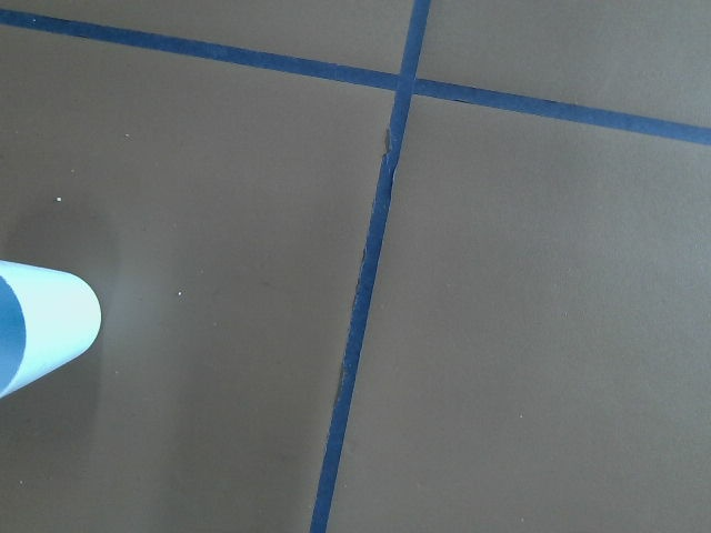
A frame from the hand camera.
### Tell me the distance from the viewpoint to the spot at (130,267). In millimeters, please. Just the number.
329

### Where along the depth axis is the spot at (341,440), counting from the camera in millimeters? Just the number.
322

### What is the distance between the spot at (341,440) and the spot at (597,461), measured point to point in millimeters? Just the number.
157

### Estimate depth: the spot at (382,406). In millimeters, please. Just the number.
320

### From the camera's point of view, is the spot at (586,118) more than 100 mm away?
yes

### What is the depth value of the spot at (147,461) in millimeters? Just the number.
329

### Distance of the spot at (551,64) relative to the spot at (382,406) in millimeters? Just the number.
234

